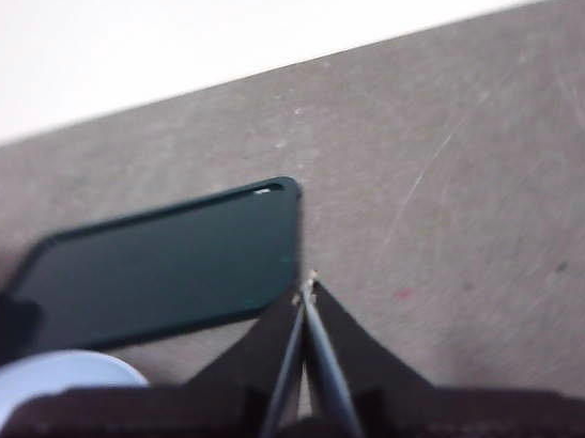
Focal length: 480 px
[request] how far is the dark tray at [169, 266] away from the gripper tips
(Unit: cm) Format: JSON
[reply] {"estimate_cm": 27.4}
